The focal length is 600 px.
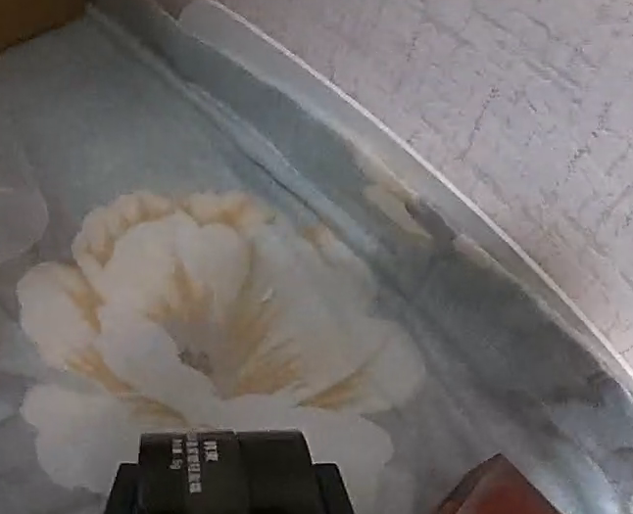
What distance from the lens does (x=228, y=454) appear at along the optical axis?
0.343 feet

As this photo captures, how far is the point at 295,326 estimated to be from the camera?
0.466 feet

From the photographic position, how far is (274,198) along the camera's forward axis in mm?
164

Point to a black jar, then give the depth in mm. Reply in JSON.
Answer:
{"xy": [223, 503], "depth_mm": 95}

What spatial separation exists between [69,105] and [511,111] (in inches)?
5.36

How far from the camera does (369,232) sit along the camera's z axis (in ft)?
0.512

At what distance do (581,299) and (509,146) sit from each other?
3.7cm

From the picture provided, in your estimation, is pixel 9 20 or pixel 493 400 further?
pixel 9 20

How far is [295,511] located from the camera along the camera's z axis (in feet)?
0.316

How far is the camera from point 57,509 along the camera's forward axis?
108 millimetres

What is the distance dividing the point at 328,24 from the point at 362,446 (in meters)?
0.101

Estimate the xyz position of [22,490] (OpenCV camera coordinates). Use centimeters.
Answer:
(-6.2, 4.9, 10.9)

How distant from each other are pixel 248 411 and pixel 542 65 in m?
0.096

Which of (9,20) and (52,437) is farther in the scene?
(9,20)

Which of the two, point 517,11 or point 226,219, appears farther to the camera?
point 226,219

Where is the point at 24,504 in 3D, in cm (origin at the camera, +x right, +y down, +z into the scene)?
(-6.1, 5.2, 10.7)

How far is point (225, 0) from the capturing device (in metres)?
0.164

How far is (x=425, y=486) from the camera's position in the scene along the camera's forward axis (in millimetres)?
126
